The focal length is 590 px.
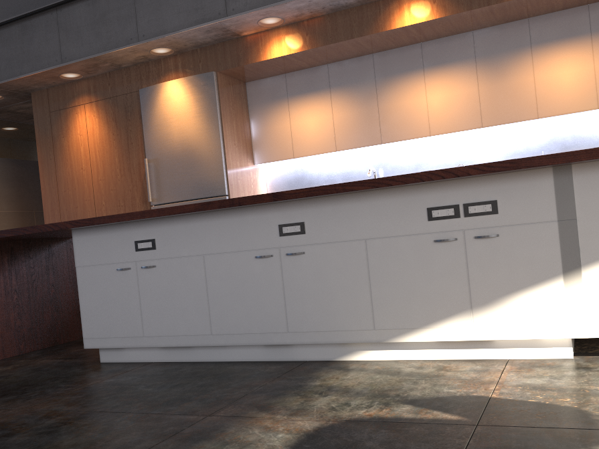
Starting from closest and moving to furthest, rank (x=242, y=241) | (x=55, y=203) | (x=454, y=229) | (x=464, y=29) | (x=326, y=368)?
1. (x=454, y=229)
2. (x=326, y=368)
3. (x=242, y=241)
4. (x=464, y=29)
5. (x=55, y=203)

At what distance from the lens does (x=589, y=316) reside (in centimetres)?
266

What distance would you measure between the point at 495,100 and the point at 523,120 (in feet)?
1.03

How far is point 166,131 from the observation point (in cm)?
620

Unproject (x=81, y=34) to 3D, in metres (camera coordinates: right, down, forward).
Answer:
(-2.19, -1.91, 6.11)

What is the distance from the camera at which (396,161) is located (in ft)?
19.7

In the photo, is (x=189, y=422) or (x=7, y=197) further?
(x=7, y=197)

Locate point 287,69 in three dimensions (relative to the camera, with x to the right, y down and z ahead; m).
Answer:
(-0.12, -1.59, 6.13)

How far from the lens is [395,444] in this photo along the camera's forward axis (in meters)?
1.90

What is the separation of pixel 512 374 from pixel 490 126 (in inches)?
130

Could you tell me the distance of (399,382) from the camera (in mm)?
2666

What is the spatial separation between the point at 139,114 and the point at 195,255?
332 cm

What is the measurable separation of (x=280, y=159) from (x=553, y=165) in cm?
395

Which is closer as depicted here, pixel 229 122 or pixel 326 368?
pixel 326 368

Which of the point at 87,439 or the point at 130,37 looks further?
the point at 130,37

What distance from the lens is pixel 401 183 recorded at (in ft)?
9.56

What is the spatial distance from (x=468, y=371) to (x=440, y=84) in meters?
3.52

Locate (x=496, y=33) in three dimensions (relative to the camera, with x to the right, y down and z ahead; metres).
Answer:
(1.78, -1.73, 5.34)

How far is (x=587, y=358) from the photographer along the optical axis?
2.71 meters

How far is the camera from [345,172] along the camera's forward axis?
20.5ft

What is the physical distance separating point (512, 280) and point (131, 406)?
1895mm

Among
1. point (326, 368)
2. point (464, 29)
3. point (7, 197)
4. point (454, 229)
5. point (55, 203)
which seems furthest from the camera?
point (7, 197)

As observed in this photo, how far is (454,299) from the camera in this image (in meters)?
2.93
